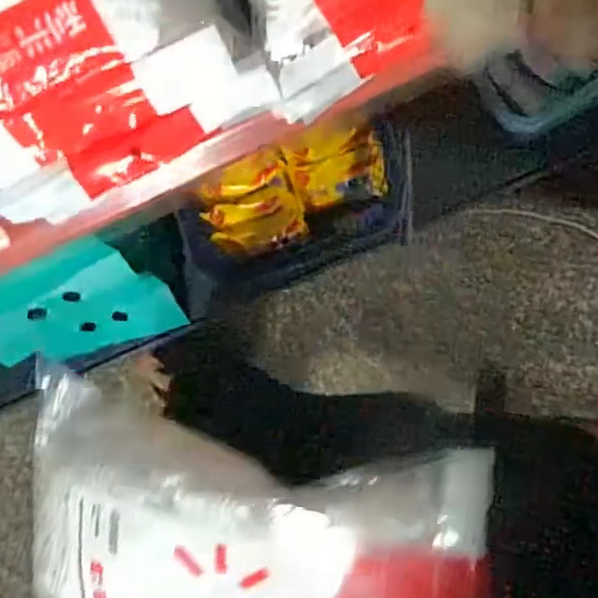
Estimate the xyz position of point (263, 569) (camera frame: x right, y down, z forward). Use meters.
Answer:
(-0.017, 0.136, 0.341)

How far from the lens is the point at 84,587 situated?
0.386m

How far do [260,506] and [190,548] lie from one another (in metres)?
0.047

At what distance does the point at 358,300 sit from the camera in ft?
3.078

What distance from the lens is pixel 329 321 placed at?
0.949 m

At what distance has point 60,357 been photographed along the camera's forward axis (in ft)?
2.782

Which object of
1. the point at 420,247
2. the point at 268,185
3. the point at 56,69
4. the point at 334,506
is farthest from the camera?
the point at 420,247

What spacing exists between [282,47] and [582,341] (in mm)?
611

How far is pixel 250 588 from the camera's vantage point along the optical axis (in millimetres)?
348

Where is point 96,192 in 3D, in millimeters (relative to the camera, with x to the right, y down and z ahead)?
(-130, -69, 450)

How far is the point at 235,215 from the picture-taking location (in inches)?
30.82

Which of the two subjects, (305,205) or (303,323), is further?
(303,323)

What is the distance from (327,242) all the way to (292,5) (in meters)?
0.418

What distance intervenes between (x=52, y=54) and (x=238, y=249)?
0.414 meters

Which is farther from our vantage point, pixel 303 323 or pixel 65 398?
pixel 303 323

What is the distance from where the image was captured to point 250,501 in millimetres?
336

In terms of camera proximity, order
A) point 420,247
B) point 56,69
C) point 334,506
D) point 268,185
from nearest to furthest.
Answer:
point 334,506
point 56,69
point 268,185
point 420,247

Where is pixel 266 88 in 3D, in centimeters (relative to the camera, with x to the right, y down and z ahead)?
(-1.9, -13.3, 42.4)

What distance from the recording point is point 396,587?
332 millimetres

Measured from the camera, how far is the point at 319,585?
33.8 centimetres

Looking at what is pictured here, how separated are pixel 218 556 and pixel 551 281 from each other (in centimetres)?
65.3

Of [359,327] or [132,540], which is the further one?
[359,327]

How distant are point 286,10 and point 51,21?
13.3 cm
